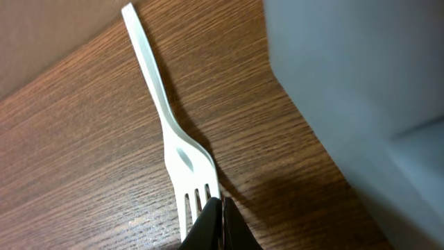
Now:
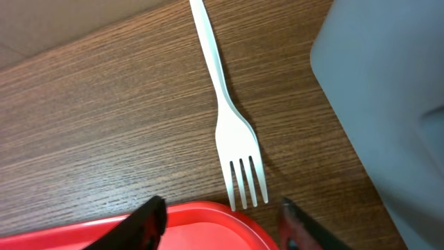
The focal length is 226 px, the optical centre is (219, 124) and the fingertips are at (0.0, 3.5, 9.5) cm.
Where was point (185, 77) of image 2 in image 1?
[135, 105]
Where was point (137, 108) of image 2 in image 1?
[89, 149]
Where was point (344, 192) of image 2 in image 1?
[332, 227]
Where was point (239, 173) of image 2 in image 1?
[194, 206]
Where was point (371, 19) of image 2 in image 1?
out of view
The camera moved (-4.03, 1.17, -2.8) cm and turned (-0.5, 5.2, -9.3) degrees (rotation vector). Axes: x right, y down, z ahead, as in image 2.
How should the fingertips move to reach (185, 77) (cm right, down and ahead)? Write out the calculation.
In image 1: (135, 105)
Lens distortion: small
Corrected for the turn = (135, 105) rotated by (0.5, -5.2, 9.3) degrees = (115, 87)
Shift in x = 115 − 185 = -70 px
Pixels from centre = 115 − 219 = -104 px
Depth = (focal length × move right − pixels from centre × move ahead) ÷ shift = (226 × (-4.03) − (-104) × (-2.8)) ÷ (-70) = (-910.78 − 291.2) ÷ (-70) = -1201.98 ÷ (-70) = 17.2 cm
Right of the camera = (x − centre x) × depth ÷ focal length = (185 − 219) × 17.2 ÷ 226 = -2.6 cm
Down from the camera = (y − centre y) × depth ÷ focal length = (77 − 124) × 17.2 ÷ 226 = -3.6 cm
From the fingertips = (right, down, depth) − fingertips = (-2.6, -3.6, 17.2) − (0.0, 3.5, 9.5) = (-2.6, -7.1, 7.7) cm
Between the fingers? no
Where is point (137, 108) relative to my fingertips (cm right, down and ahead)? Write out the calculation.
In image 1: (89, 149)
Lens distortion: small
Corrected for the turn = (89, 149) rotated by (0.5, -5.2, 9.3) degrees = (58, 124)
Shift in x = 58 − 137 = -79 px
Pixels from centre = 58 − 219 = -161 px
Depth = (focal length × move right − pixels from centre × move ahead) ÷ shift = (226 × (-4.03) − (-161) × (-2.8)) ÷ (-79) = (-910.78 − 450.8) ÷ (-79) = -1361.58 ÷ (-79) = 17.2 cm
Right of the camera = (x − centre x) × depth ÷ focal length = (137 − 219) × 17.2 ÷ 226 = -6.2 cm
Down from the camera = (y − centre y) × depth ÷ focal length = (108 − 124) × 17.2 ÷ 226 = -1.2 cm
From the fingertips = (right, down, depth) − fingertips = (-6.2, -1.2, 17.2) − (0.0, 3.5, 9.5) = (-6.2, -4.7, 7.7) cm
Between the fingers? no
